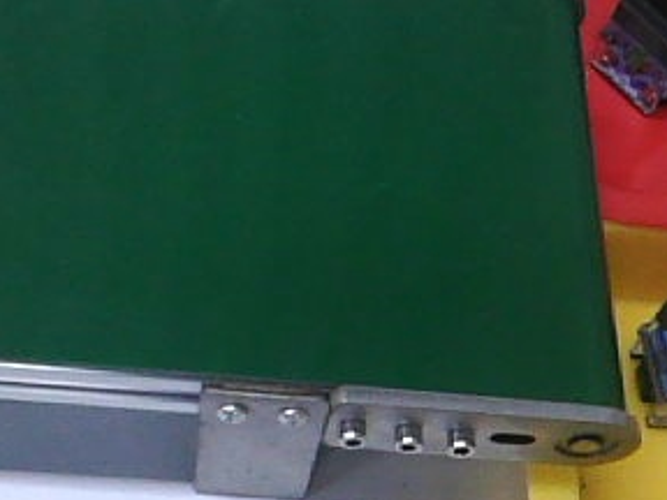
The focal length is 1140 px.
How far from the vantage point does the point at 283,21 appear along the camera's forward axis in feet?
1.149

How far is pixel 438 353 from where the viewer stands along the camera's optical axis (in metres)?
0.295

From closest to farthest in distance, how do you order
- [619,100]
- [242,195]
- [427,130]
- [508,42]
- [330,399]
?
1. [330,399]
2. [242,195]
3. [427,130]
4. [508,42]
5. [619,100]

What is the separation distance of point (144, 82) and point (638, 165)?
0.636 feet

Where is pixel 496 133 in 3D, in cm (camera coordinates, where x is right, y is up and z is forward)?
(4.8, 3.4, 33.8)

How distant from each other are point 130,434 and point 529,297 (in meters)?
0.113

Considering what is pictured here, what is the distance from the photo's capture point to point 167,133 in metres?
0.321

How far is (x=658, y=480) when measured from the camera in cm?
35.8

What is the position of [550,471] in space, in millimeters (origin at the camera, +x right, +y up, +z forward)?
(62, -64, 328)

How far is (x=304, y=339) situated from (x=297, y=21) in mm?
110

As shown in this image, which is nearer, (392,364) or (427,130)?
(392,364)

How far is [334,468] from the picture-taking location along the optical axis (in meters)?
0.347

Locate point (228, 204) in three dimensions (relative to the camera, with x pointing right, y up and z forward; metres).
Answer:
(-0.029, 0.012, 0.311)

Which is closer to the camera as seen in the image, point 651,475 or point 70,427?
point 70,427

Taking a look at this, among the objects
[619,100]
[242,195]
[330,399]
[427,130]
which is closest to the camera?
[330,399]

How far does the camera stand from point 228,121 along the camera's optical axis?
1.071 feet

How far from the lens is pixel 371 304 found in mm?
300

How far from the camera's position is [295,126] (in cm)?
32.9

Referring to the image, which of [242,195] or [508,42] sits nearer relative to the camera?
[242,195]

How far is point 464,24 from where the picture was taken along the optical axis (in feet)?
1.182

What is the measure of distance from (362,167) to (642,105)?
0.161 metres

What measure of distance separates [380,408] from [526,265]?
0.202 feet

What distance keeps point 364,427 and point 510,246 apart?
67 mm
